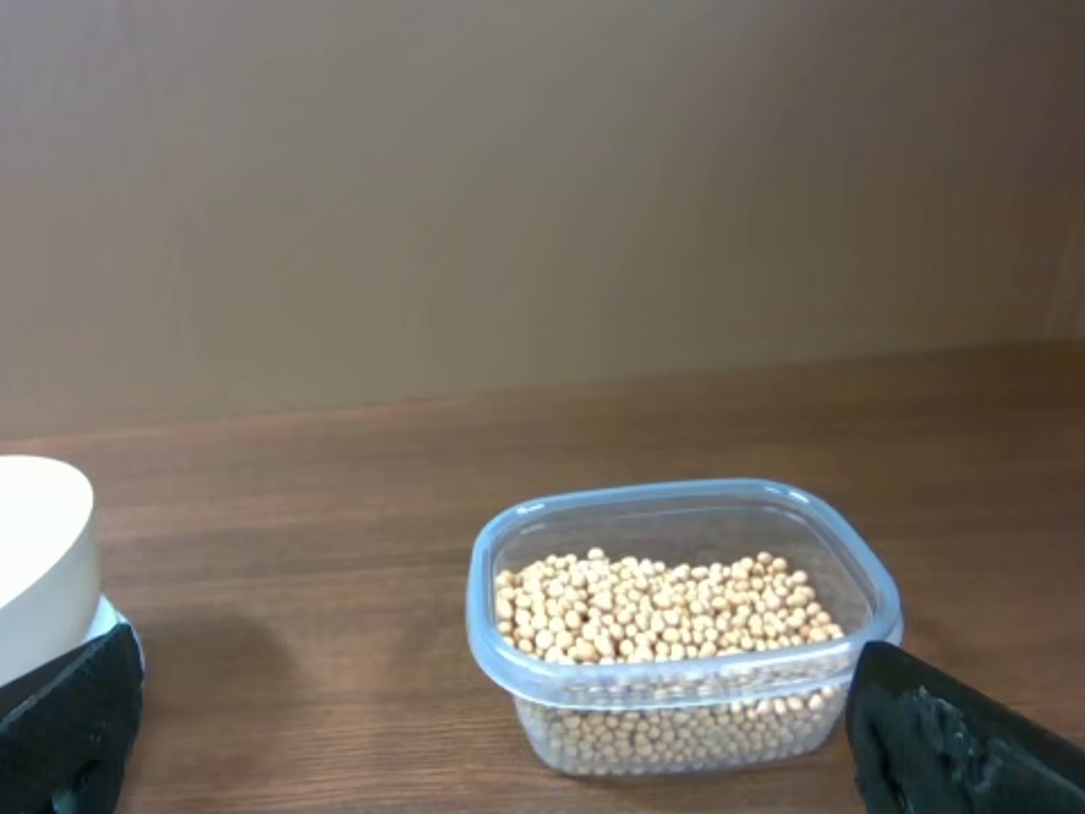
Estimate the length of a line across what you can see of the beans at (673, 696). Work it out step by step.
Physical span ≈ 8.5 cm
Endpoints: (667, 567), (677, 770)
Span in the image = √((677 − 667)² + (770 − 567)²) = 203 px
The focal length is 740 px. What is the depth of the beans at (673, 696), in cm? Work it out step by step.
Distance = focal length × physical span / span in the image = 740 × 8.5 / 203 = 31.0 cm
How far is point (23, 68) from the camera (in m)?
0.515
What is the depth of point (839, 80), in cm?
53.9
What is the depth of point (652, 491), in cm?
34.3
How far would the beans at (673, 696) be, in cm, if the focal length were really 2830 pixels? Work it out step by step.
Distance = focal length × physical span / span in the image = 2830 × 8.5 / 203 = 118.5 cm
